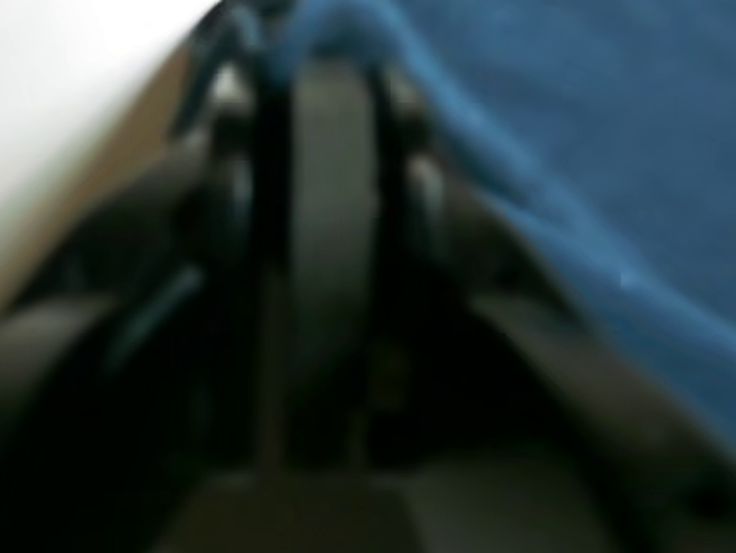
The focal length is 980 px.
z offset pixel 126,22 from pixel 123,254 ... 4.9 inches
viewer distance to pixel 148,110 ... 8.4 inches
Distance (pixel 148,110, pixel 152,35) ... 0.7 inches
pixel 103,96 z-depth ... 8.3 inches
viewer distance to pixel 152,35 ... 8.5 inches
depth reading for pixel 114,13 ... 8.4 inches
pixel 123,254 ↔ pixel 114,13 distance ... 5.6 inches
